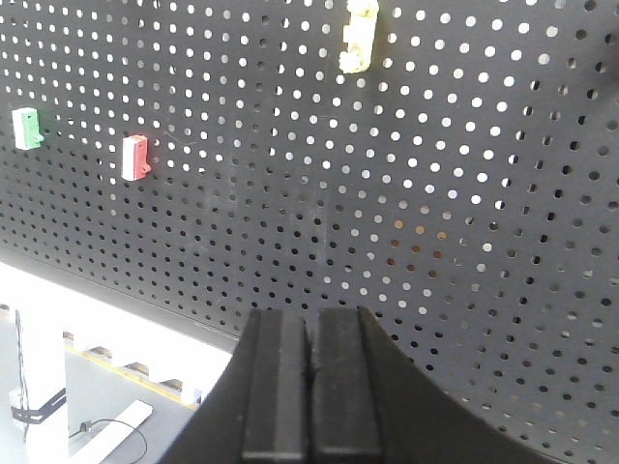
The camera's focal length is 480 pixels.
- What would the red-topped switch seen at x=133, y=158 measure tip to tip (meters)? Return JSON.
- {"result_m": 0.040}
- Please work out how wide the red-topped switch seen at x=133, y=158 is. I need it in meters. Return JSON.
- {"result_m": 0.020}
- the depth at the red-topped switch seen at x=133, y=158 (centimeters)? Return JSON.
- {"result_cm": 41.0}
